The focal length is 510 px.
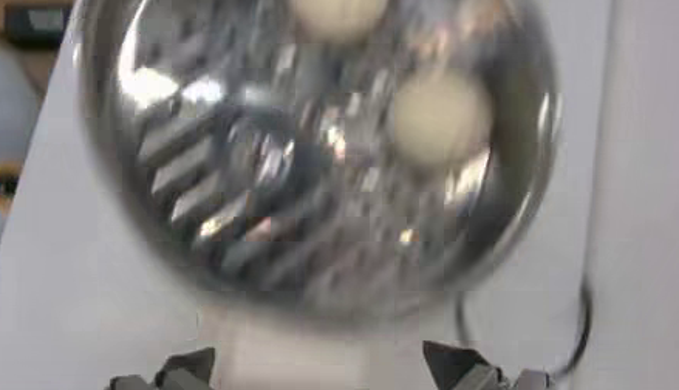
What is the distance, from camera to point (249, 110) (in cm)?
36.3

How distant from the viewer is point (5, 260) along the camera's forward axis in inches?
16.90

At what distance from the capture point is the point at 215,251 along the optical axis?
337 mm

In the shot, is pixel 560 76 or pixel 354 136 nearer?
pixel 354 136

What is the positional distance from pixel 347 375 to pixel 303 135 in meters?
0.170

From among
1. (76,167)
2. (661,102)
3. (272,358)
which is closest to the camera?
(272,358)

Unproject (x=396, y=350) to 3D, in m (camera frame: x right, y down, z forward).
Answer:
(0.057, 0.156, 0.506)

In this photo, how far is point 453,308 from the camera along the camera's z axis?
534mm

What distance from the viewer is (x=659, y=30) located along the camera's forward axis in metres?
0.621

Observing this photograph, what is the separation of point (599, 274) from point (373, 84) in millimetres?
369

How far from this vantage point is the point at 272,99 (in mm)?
370

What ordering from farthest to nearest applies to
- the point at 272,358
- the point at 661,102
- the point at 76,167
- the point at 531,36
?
1. the point at 661,102
2. the point at 76,167
3. the point at 531,36
4. the point at 272,358

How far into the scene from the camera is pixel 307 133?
1.217 feet

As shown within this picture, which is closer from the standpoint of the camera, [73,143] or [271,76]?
[271,76]

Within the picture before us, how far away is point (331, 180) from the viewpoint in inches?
14.56

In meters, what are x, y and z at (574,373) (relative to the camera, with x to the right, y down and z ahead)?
(0.252, 0.192, 0.551)

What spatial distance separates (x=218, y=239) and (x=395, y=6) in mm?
219

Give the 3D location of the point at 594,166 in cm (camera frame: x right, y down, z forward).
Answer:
(29.4, -3.2, 61.7)

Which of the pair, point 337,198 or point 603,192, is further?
point 603,192

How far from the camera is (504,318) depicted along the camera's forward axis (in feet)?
1.787

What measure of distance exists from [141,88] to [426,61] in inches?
8.09

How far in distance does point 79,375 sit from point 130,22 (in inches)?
11.84
